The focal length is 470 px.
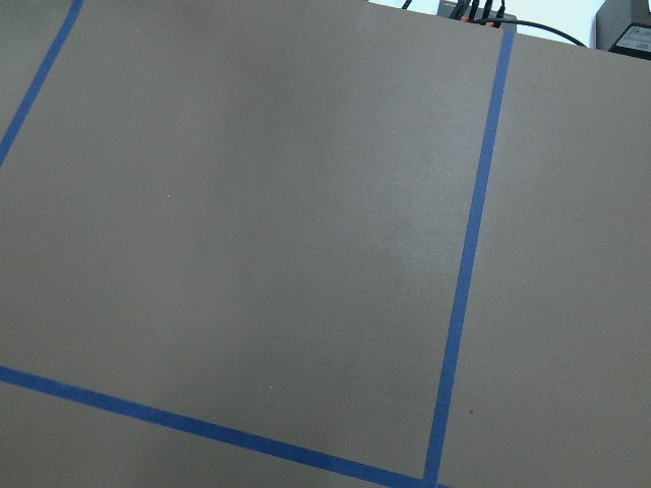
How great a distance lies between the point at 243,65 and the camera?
0.43 meters

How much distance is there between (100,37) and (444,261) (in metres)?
0.37

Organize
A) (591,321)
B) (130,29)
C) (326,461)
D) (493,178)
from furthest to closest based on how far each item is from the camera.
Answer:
1. (130,29)
2. (493,178)
3. (591,321)
4. (326,461)

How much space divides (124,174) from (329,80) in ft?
0.64

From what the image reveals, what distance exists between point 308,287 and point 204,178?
12.7 centimetres

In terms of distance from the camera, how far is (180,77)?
0.42 m

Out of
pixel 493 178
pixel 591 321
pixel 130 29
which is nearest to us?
pixel 591 321

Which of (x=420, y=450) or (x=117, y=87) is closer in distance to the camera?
(x=420, y=450)

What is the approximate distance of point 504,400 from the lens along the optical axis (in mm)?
342

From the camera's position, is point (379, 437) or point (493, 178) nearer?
point (379, 437)

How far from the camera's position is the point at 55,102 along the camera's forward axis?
413mm

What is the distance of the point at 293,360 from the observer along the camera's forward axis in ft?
1.14

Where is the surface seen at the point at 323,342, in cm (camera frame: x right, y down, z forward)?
(-0.1, 7.5, 35.3)

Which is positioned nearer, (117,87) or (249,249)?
(249,249)

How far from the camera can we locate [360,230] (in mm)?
380

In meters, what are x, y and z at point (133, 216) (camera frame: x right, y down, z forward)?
(-0.156, -0.021, 0.381)

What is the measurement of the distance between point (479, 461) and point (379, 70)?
33.1 cm

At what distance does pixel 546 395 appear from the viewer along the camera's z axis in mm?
343

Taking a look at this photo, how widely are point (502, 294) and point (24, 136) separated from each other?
1.377 ft

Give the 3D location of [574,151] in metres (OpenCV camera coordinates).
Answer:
(0.214, -0.078, 0.405)

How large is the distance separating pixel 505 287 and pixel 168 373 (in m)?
0.26

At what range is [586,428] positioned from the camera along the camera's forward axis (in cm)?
33.7

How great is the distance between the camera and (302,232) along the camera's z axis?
0.38 metres
